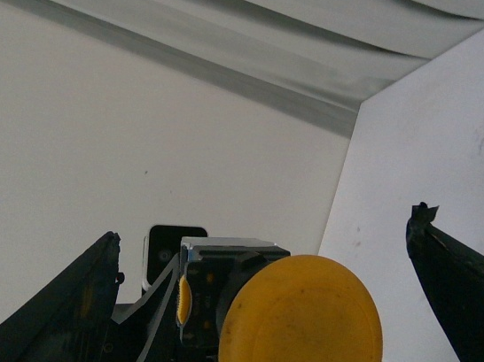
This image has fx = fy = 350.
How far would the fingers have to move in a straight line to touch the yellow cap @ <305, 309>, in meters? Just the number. 0.032
